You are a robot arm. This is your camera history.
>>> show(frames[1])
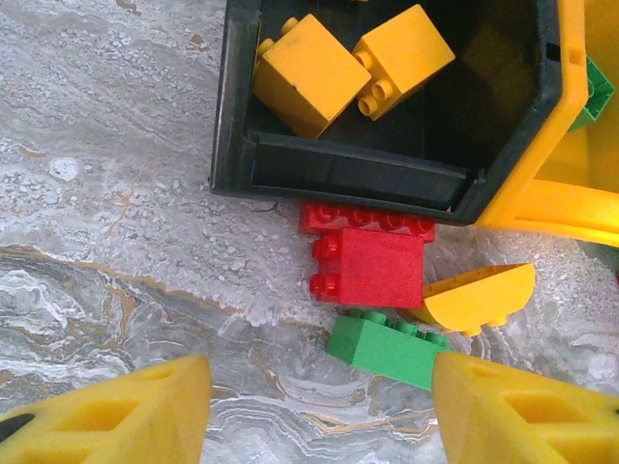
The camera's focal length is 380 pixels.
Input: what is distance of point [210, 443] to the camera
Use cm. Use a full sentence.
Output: The distance from the camera to point [210, 443] is 16.0 cm.
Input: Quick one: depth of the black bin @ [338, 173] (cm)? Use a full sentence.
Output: From where the picture was taken, the black bin @ [338, 173] is about 15.2 cm away.
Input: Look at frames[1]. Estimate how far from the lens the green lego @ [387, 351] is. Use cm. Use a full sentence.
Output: The estimated depth of the green lego @ [387, 351] from the camera is 15.5 cm.
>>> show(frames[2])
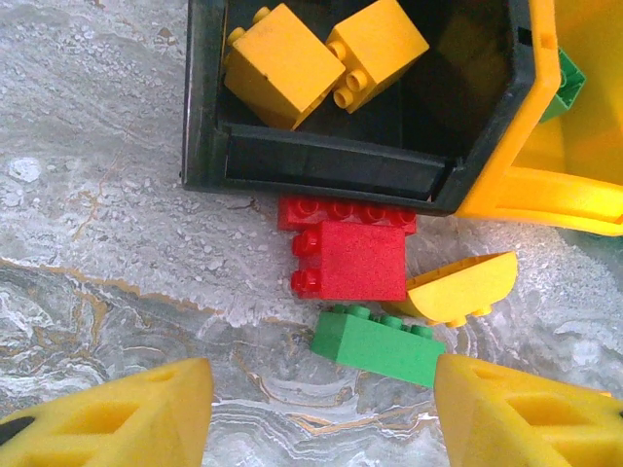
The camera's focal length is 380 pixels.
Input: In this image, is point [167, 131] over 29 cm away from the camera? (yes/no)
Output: no
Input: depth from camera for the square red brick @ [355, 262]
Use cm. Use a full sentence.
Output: The estimated depth of the square red brick @ [355, 262] from the camera is 15.6 cm.
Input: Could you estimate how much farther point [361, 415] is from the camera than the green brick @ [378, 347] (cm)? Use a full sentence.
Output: Subtracting the depth of the green brick @ [378, 347] from that of point [361, 415] gives 2.5 cm.
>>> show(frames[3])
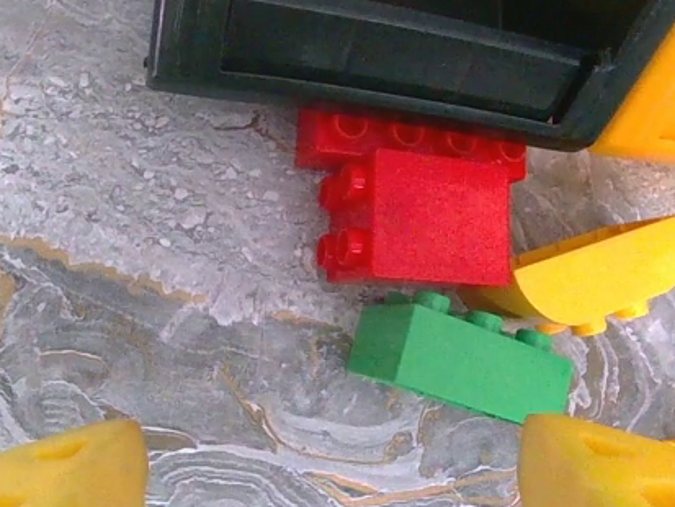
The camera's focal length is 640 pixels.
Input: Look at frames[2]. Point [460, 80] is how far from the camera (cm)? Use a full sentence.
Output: The picture puts point [460, 80] at a depth of 16.5 cm.
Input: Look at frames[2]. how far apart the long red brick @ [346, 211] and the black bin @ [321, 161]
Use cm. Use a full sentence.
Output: The distance of the long red brick @ [346, 211] from the black bin @ [321, 161] is about 2.9 cm.
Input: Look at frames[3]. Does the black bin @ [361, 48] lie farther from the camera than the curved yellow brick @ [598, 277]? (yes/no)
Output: no
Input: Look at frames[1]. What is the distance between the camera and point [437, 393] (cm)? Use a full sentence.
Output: Relative to the camera, point [437, 393] sits at a depth of 9.0 cm.
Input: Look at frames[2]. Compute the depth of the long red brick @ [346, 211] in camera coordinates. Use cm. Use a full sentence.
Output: Measured from the camera, the long red brick @ [346, 211] is 16.8 cm away.
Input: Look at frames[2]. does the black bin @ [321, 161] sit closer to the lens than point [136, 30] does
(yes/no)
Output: yes
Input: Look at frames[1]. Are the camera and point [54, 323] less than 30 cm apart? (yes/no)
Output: yes
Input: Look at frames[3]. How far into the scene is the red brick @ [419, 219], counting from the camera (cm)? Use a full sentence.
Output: The picture puts the red brick @ [419, 219] at a depth of 15.7 cm.
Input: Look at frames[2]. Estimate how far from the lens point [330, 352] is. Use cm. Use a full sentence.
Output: Relative to the camera, point [330, 352] sits at a depth of 15.4 cm.
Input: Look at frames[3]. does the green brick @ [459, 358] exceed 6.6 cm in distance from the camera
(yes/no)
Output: yes
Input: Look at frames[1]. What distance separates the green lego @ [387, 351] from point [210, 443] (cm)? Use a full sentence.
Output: The distance separating the green lego @ [387, 351] and point [210, 443] is roughly 8.5 cm.
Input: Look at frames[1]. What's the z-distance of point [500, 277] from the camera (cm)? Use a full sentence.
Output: Relative to the camera, point [500, 277] sits at a depth of 17.6 cm.
